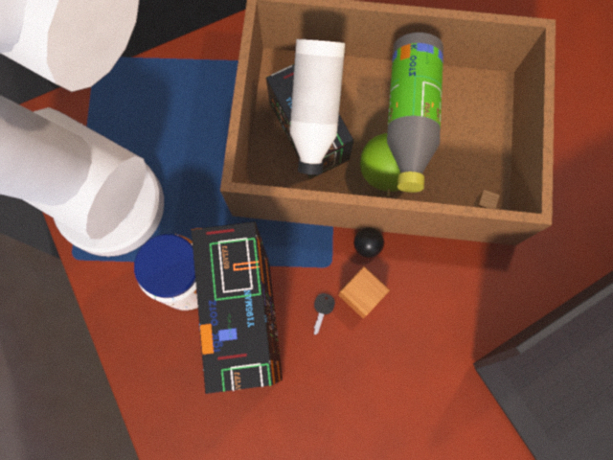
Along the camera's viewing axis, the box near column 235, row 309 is 0.565 m out.
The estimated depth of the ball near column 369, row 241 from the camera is 0.770 m.
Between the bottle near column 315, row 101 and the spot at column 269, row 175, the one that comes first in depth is the bottle near column 315, row 101.
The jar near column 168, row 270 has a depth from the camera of 0.673 m.
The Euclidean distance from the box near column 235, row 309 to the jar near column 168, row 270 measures 0.141 m.
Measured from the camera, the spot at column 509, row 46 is 0.797 m away.
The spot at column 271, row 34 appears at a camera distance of 0.829 m.
